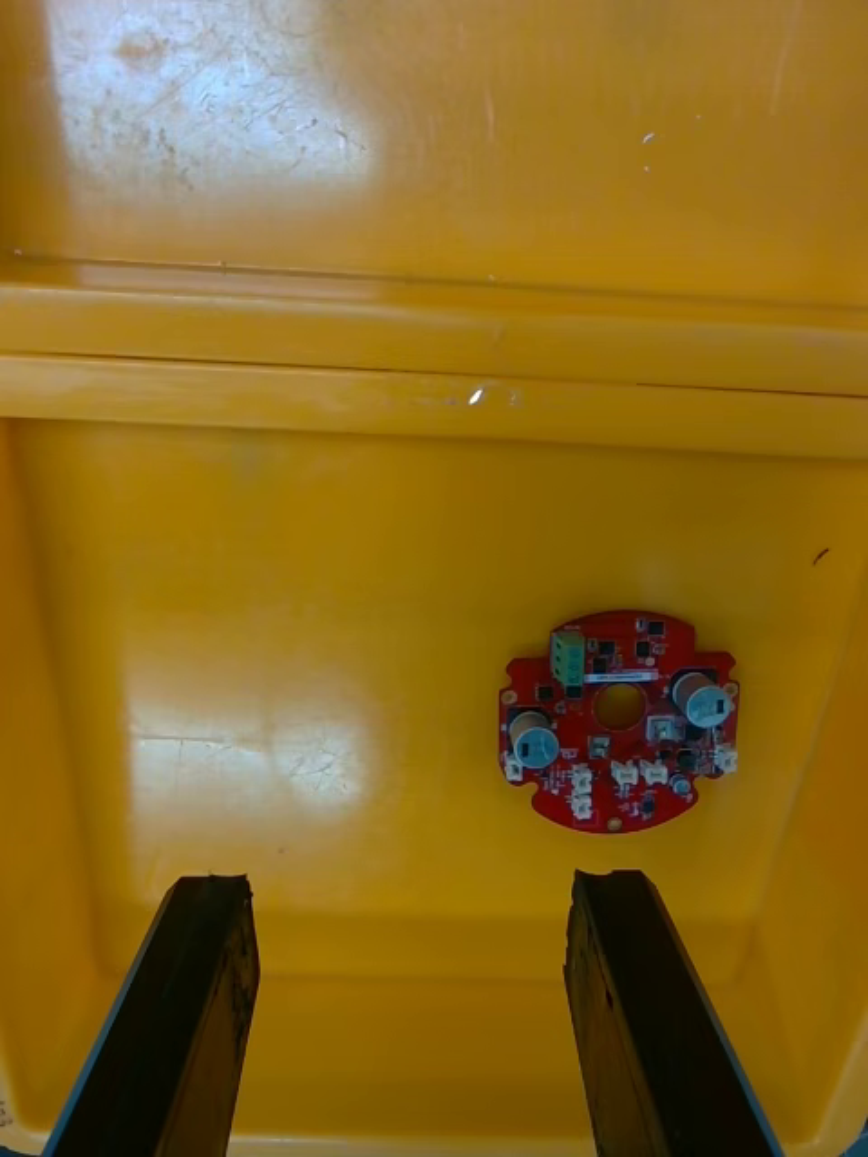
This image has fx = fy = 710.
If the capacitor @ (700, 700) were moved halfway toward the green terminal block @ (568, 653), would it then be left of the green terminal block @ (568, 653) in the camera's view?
No.

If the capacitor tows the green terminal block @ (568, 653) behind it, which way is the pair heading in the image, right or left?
Right.

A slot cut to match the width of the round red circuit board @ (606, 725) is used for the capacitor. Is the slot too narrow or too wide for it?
Too wide.

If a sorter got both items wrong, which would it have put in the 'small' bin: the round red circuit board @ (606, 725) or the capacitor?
The round red circuit board.

